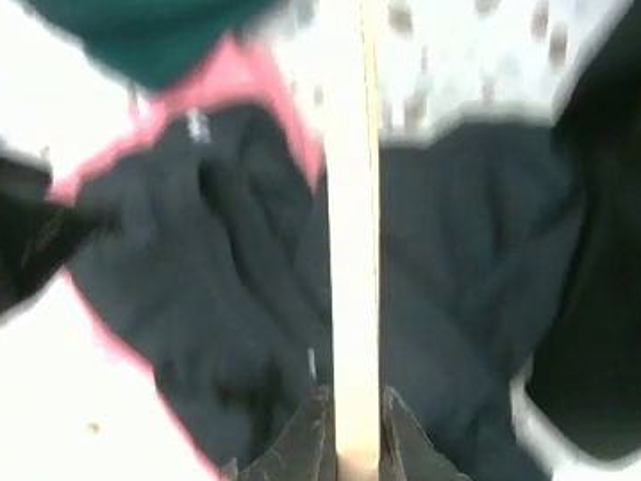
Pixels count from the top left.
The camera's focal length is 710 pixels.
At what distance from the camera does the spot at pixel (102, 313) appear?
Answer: Approximately 472 mm.
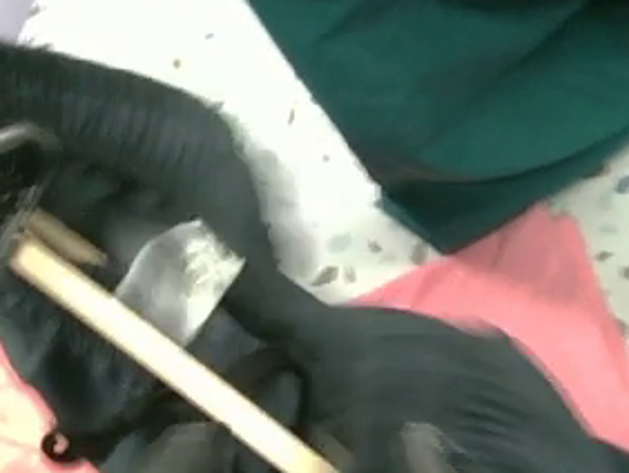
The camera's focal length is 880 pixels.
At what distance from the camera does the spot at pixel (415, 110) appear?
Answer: Approximately 450 mm.
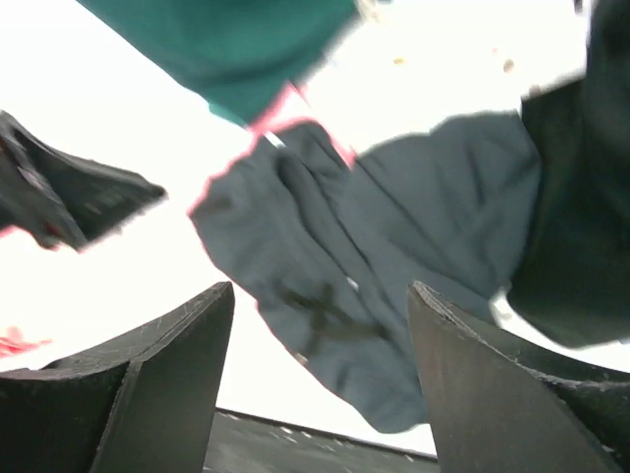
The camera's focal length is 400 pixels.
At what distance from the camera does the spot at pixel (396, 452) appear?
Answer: Approximately 381 mm.
